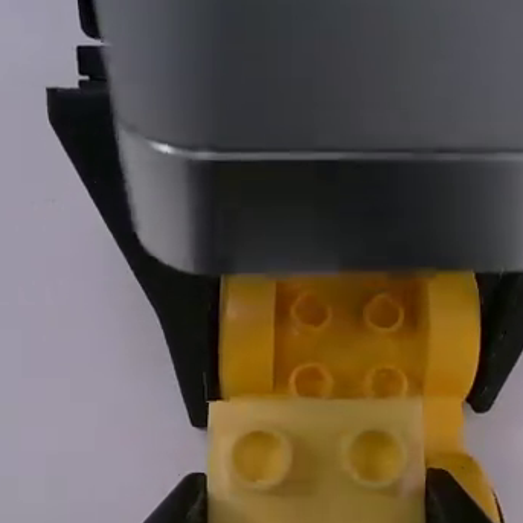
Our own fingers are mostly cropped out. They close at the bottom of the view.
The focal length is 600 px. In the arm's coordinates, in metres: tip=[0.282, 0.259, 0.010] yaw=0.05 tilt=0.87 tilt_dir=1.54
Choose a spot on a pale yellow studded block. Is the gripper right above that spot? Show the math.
Pale yellow studded block: at (316, 479)
Where the gripper would land: (320, 506)
Offset right in the picture ≈ -0.001 m
Offset up in the picture ≈ 0.003 m
Picture right, in the arm's axes = (cos(yaw), sin(yaw)) = (cos(0.05), sin(0.05)) = (0.999, 0.050)
Picture up, in the arm's axes = (-sin(yaw), cos(yaw)) = (-0.050, 0.999)
Move = offset right × picture right + offset up × picture up = -0.001 × (0.999, 0.050) + 0.003 × (-0.050, 0.999) = (-0.001, 0.003) m
Target = tip + move = (0.282, 0.259) + (-0.001, 0.003) = (0.281, 0.262) m
Distance to move = √((-0.001)² + 0.003²) = 0.003 m
Lined up (within 0.02 m)? 0.003 < 0.02, so yes
